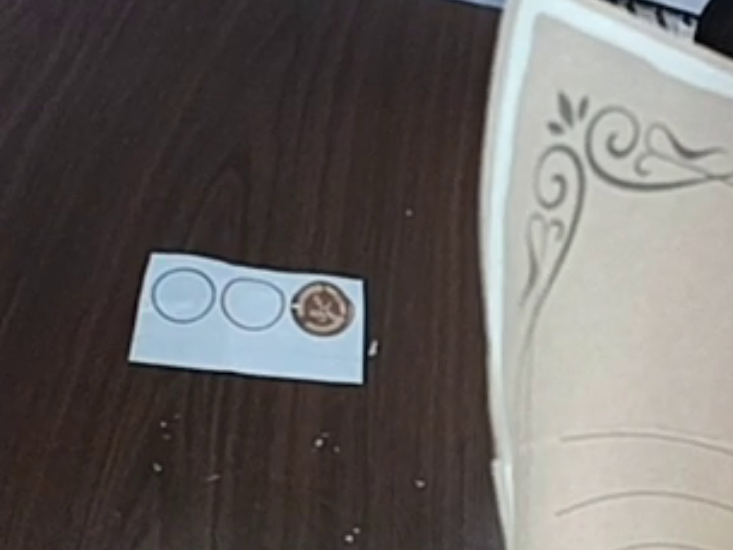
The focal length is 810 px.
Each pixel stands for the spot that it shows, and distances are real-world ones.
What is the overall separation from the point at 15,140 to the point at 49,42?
10.4 cm

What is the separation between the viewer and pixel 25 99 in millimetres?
489

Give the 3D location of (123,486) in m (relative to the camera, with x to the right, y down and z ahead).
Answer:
(-0.109, 0.093, 0.343)

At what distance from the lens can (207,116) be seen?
0.505 meters

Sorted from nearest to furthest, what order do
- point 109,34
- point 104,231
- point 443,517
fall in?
point 443,517, point 104,231, point 109,34

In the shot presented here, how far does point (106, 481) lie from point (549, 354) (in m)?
0.284

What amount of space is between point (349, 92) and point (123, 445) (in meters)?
0.291

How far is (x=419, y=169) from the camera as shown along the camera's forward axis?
0.502 meters

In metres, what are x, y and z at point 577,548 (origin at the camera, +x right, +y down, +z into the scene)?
(0.032, 0.043, 0.119)

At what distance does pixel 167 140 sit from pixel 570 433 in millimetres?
415

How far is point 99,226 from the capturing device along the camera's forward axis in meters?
0.434

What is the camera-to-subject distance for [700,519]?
0.413ft

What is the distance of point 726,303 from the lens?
11.2 cm

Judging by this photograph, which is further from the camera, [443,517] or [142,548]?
[443,517]

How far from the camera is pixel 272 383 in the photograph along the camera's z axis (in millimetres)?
388

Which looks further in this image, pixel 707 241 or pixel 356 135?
pixel 356 135

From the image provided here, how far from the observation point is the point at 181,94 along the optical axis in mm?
515

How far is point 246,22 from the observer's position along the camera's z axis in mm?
578

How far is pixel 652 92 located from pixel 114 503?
0.306m

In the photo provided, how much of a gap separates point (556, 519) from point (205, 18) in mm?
532

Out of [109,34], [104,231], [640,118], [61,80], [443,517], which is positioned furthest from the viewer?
[109,34]

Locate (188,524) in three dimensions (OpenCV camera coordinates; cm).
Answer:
(-7.9, 10.7, 33.6)

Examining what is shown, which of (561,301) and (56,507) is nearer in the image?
(561,301)
